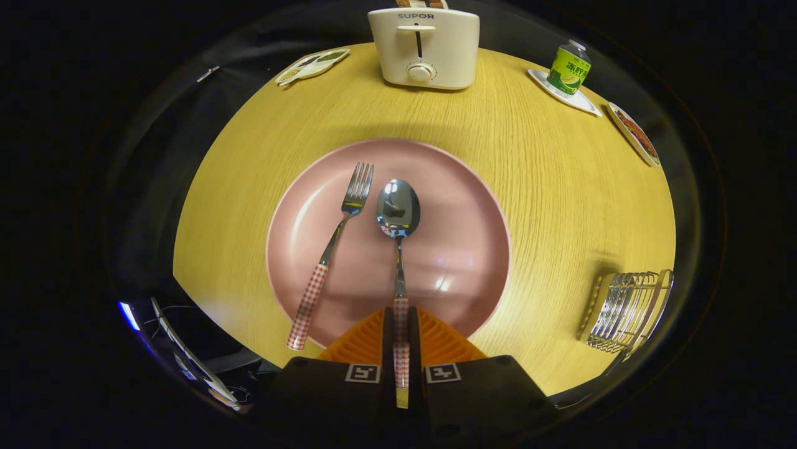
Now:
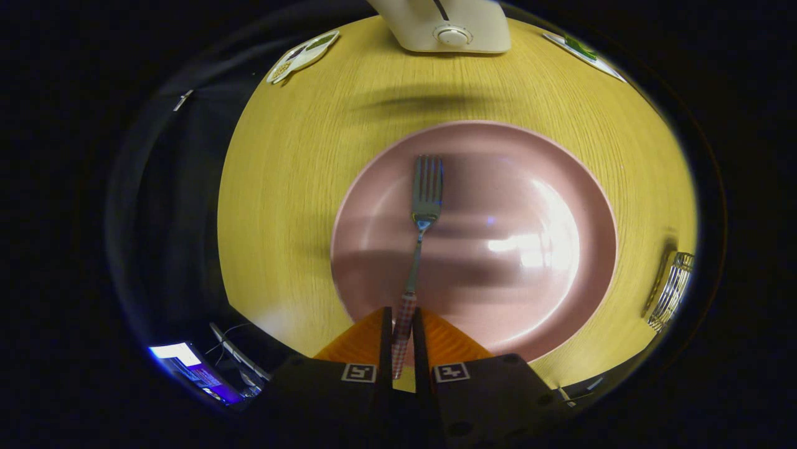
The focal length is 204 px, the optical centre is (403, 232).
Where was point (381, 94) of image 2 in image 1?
[350, 115]
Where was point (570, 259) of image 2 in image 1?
[468, 257]
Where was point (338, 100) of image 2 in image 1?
[318, 113]
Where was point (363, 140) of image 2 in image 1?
[323, 148]
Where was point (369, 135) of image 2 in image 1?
[328, 145]
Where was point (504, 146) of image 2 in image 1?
[420, 161]
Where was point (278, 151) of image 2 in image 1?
[259, 144]
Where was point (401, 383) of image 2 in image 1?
hidden
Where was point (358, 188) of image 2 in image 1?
[304, 177]
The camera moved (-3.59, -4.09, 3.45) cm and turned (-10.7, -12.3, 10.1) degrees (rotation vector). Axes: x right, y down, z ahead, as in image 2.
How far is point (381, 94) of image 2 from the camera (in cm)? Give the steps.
In image 1: (350, 115)
Lens distortion: too large to triangulate
Depth by eye ≈ 16.3 cm
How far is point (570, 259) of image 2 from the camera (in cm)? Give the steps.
In image 1: (468, 257)
Lens distortion: too large to triangulate
Depth by eye ≈ 11.3 cm
